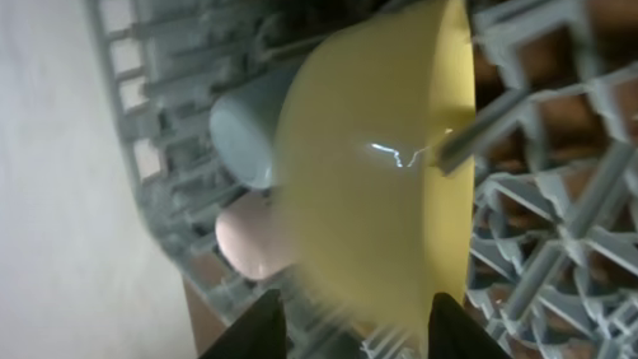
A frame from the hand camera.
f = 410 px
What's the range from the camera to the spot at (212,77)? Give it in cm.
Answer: I'd estimate 40.3 cm.
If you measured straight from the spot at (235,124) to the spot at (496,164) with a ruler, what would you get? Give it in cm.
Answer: About 15.0 cm, straight-line.
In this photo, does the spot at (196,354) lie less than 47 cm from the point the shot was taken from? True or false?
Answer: false
